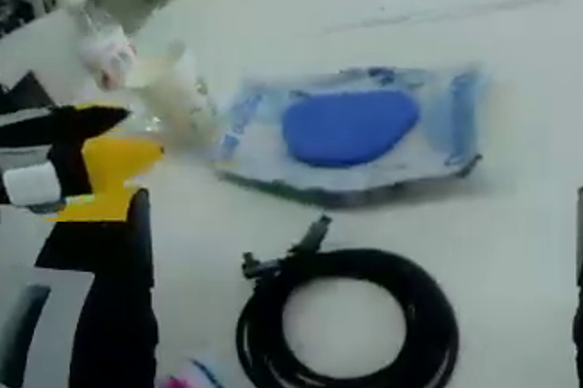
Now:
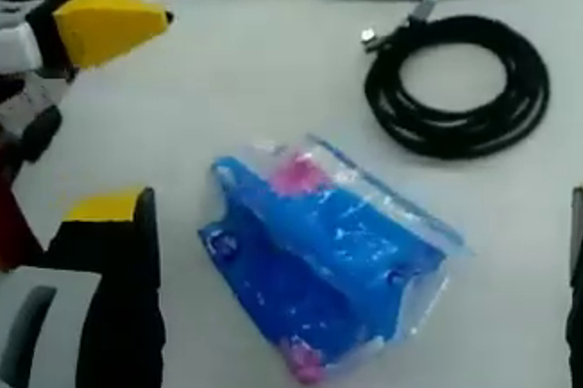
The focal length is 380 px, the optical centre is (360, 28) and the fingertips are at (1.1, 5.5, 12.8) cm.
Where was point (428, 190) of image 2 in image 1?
out of view
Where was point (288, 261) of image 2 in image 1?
out of view
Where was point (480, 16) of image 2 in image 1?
[384, 251]
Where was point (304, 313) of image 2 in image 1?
out of view
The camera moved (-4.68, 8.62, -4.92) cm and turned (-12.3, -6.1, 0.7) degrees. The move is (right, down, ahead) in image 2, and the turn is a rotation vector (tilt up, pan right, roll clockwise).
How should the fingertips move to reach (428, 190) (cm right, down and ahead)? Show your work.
Same point in image 1: out of view, so can't triangulate
Estimated depth ≈ 18.2 cm
Right of the camera ≈ 3.5 cm
Down from the camera ≈ 8.4 cm
From the fingertips = (right, down, depth) - fingertips = (3.5, 8.4, 18.2) - (1.1, 5.5, 12.8) = (2.4, 2.9, 5.4) cm
Between the fingers? no
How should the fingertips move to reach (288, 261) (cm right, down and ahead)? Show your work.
Same point in image 1: out of view, so can't triangulate
Estimated depth ≈ 16.2 cm
Right of the camera ≈ -3.6 cm
Down from the camera ≈ 11.7 cm
From the fingertips = (right, down, depth) - fingertips = (-3.6, 11.7, 16.2) - (1.1, 5.5, 12.8) = (-4.7, 6.2, 3.4) cm
Between the fingers? no
